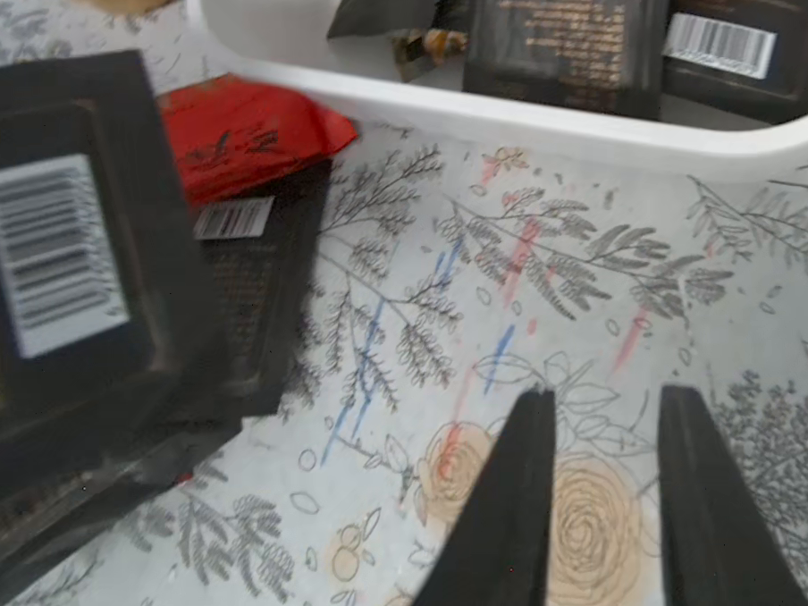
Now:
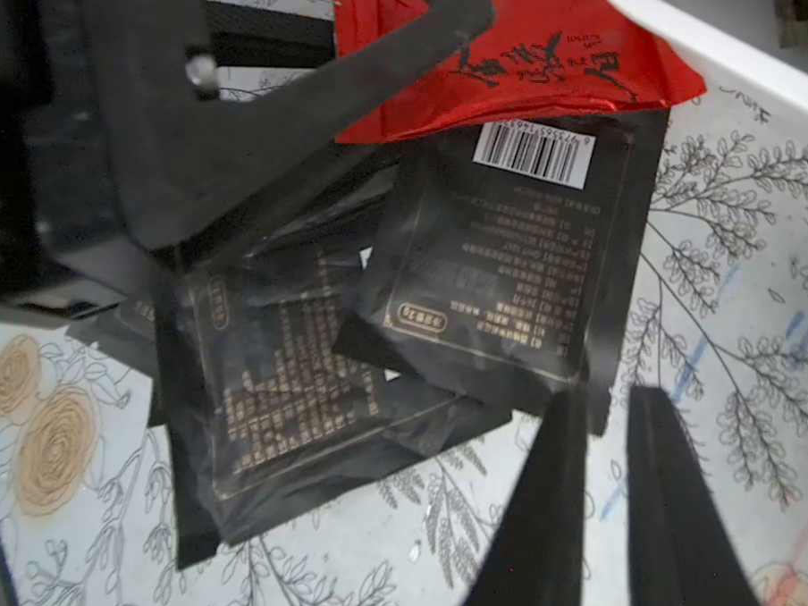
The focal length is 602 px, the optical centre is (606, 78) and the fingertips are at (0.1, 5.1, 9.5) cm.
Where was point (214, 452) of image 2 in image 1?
out of view
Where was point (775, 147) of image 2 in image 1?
[415, 151]
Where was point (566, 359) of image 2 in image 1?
[248, 364]
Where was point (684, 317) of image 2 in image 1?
[366, 291]
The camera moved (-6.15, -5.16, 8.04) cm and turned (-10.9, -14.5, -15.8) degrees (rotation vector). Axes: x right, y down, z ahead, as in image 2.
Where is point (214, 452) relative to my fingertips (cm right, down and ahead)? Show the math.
Same point in image 1: out of view, so can't triangulate
Estimated depth ≈ 16.4 cm
Right of the camera ≈ -10.7 cm
Down from the camera ≈ 9.5 cm
From the fingertips = (right, down, depth) − fingertips = (-10.7, 9.5, 16.4) − (0.1, 5.1, 9.5) = (-10.8, 4.4, 6.9) cm
Is that point where the fingertips would close? no
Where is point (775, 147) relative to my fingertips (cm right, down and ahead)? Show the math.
Same point in image 1: (415, 151)
Lens distortion: small
With the camera's turn undone = (415, 151) rotated by (10.9, 14.5, 15.8) degrees = (575, 4)
Parallax in x = 575 − 775 = -200 px
Pixels from centre = 575 − 606 = -31 px
Depth = (focal length × move right − pixels from centre × move ahead) ÷ parallax = (602 × (-6.15) − (-31) × 8.04) ÷ (-200) = (-3702.3 − (-249.24)) ÷ (-200) = -3453.06 ÷ (-200) = 17.3 cm
Right of the camera ≈ 4.8 cm
Down from the camera ≈ 1.8 cm
From the fingertips = (right, down, depth) − fingertips = (4.8, 1.8, 17.3) − (0.1, 5.1, 9.5) = (4.7, -3.3, 7.8) cm
Is that point where the fingertips would close? no
